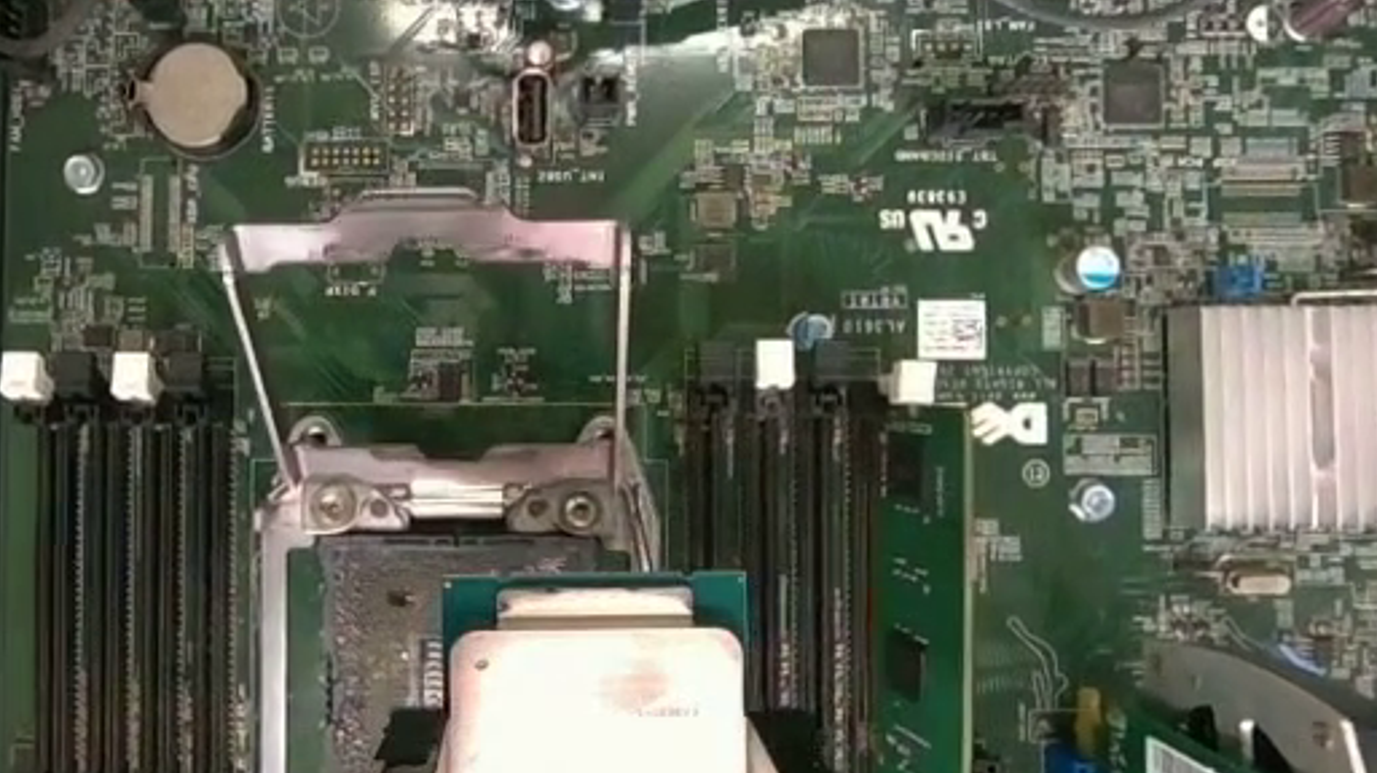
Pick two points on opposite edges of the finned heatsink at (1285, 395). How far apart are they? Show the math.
Actual size ≈ 4.0 cm
Edge pixels: (1285, 307), (1285, 527)
Size in the image = 527 - 307 = 220 px
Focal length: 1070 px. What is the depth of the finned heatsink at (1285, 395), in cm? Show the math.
Depth = focal length · actual size / size in the image = 1070 · 4.0 / 220 = 19.5 cm
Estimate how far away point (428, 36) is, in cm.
20.8
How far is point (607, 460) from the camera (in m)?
0.201
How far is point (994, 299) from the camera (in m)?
0.204
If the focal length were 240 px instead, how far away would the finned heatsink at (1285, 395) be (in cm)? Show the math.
Depth = focal length · actual size / size in the image = 240 · 4.0 / 220 = 4.4 cm
